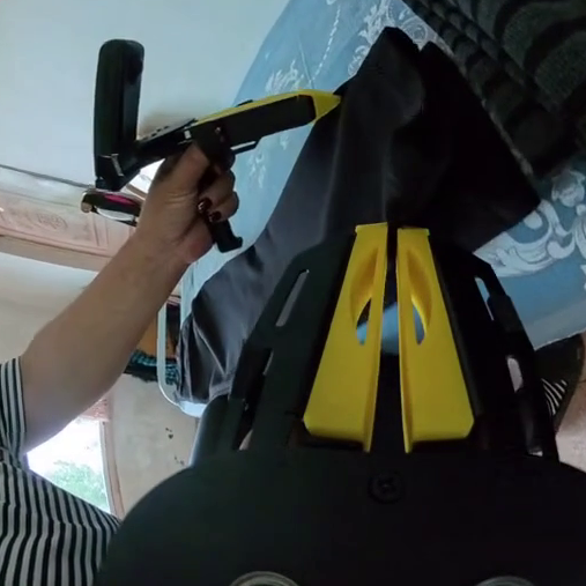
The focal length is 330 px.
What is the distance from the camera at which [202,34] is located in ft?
3.662

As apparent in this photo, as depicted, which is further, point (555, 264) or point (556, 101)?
point (555, 264)

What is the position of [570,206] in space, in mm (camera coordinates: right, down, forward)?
(222, -65, 191)

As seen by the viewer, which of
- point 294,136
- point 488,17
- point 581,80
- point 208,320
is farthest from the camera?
point 208,320

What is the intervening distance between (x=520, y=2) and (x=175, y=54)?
155.1 cm

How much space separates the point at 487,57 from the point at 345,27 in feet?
1.757

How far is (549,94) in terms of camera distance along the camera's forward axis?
109 mm

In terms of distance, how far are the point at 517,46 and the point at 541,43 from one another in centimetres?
1.7

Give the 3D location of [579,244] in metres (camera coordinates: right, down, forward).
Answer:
(0.238, -0.033, 0.199)

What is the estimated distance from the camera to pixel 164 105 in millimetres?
1457

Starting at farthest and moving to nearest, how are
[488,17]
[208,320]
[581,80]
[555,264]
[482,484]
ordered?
[208,320] > [555,264] > [488,17] > [581,80] > [482,484]

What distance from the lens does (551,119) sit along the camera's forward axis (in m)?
0.135

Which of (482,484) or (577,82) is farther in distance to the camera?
(577,82)

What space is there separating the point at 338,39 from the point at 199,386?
4.014ft

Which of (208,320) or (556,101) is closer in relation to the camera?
(556,101)

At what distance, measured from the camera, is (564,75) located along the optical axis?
9.7 centimetres

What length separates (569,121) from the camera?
0.106m

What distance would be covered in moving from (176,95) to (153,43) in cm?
30.4

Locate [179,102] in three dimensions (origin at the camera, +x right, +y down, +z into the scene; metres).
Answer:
(-0.623, -0.903, 1.449)

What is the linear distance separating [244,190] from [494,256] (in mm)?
784

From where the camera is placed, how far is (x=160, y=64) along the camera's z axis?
1.232 m

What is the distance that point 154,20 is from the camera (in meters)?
1.013

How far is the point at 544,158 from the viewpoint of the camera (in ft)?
0.491
